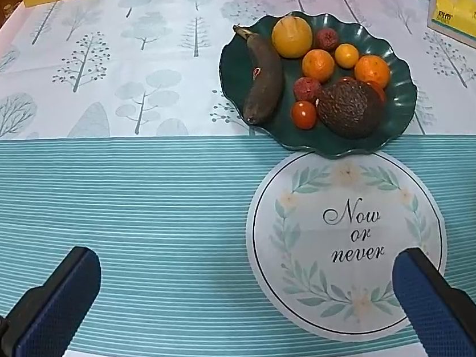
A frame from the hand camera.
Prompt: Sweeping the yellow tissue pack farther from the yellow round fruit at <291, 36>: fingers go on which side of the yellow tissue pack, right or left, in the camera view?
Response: Left.

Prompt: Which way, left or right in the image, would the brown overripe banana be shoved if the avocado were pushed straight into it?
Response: Left.

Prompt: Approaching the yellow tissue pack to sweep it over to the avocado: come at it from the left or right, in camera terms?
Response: Right.

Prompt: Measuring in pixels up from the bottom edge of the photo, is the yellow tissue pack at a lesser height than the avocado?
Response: No.

